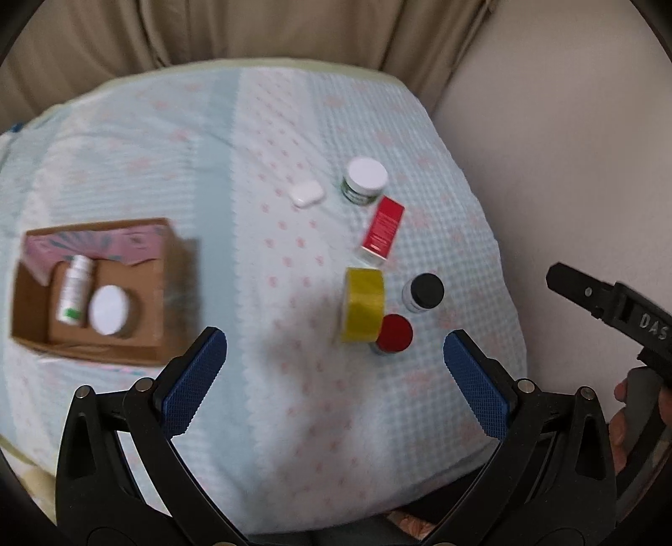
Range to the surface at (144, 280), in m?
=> Maybe 0.295 m.
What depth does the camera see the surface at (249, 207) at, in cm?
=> That's 37.8 cm.
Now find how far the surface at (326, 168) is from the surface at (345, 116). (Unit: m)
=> Straight line: 0.166 m.
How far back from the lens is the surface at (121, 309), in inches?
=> That's 9.5 in.
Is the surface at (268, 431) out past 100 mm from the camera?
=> yes
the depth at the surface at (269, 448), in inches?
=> Somewhere near 10.0 in.
